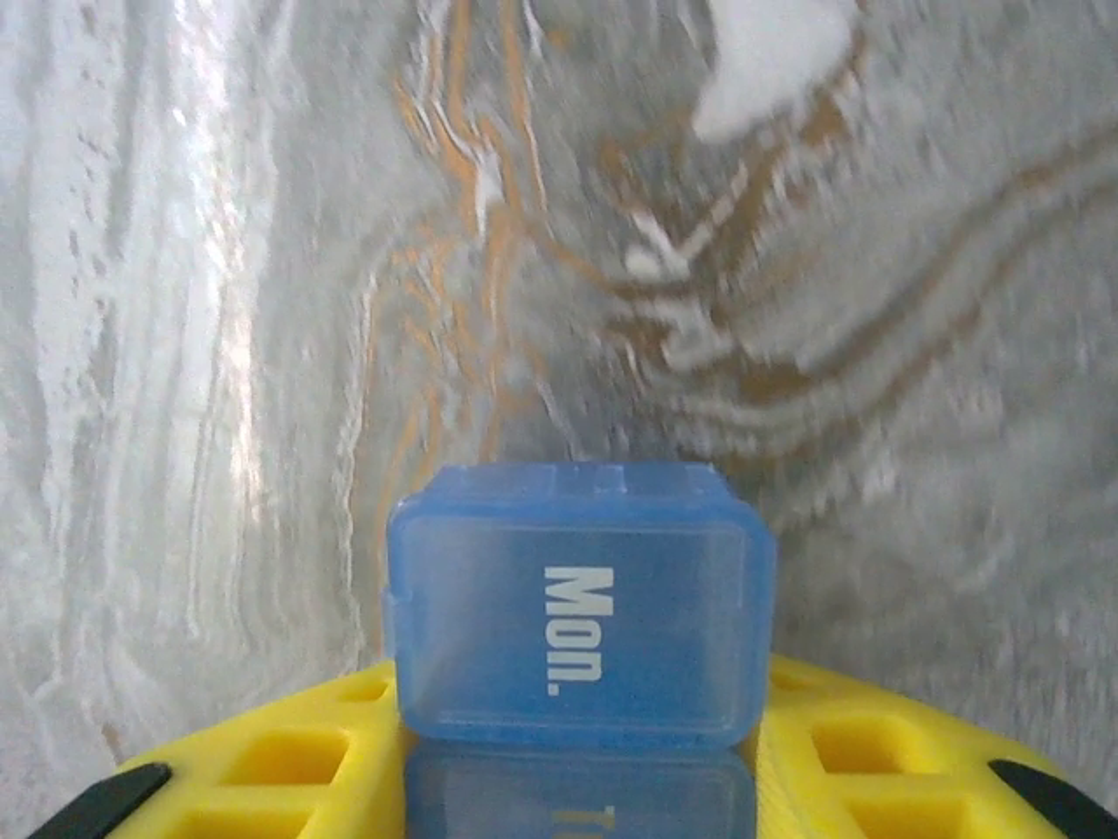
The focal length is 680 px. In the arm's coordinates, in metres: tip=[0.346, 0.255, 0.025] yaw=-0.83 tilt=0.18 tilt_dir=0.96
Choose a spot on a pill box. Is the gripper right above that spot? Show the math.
Pill box: pixel (579, 603)
Going straight down, the gripper lands at: (569, 678)
Gap right in the image ~ 0.002 m
Gap up in the image ~ 0.024 m
Image right, in the arm's axes = (cos(yaw), sin(yaw)) = (cos(-0.83), sin(-0.83)) = (0.675, -0.738)
Image up, in the arm's axes = (-sin(yaw), cos(yaw)) = (0.738, 0.675)
Move = gap right * image right + gap up * image up = 0.002 * (0.675, -0.738) + 0.024 * (0.738, 0.675) = (0.019, 0.015) m
Target = tip + move = (0.346, 0.255) + (0.019, 0.015) = (0.365, 0.270) m
Length of the move = sqrt(0.019**2 + 0.015**2) = 0.024 m
Lined up (within 0.02 m)? 0.024 >= 0.02, so no
